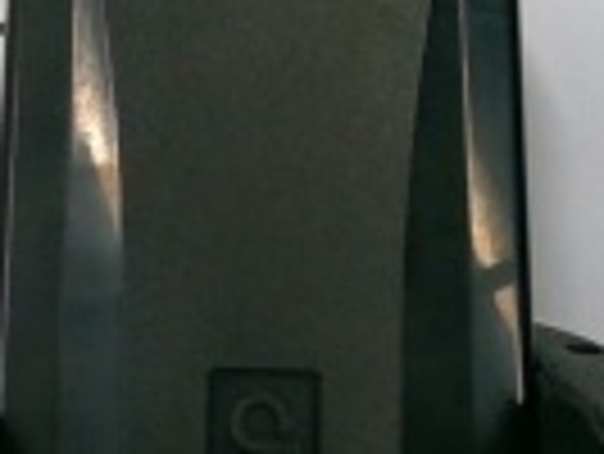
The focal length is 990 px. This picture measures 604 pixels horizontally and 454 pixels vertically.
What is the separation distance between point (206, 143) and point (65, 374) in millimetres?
22

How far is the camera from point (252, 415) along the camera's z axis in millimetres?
76

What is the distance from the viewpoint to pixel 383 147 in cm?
8.3

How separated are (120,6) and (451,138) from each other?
29 millimetres

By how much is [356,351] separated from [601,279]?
5.8cm

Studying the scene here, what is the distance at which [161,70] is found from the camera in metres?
0.082

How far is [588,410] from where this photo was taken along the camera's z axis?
0.250ft

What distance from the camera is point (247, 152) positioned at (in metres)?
0.082

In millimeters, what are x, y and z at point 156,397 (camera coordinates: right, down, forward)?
(-11, 13, 75)

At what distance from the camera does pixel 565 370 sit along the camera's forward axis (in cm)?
8.3

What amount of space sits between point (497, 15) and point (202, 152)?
0.090ft

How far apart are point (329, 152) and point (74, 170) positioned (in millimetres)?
21

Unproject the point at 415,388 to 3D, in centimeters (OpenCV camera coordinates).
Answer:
(0.9, 1.3, 7.9)

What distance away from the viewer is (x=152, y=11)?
0.083 metres

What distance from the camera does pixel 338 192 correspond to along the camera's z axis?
0.268 ft

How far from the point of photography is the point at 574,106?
132mm

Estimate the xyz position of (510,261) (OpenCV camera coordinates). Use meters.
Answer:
(0.016, 0.003, 0.083)
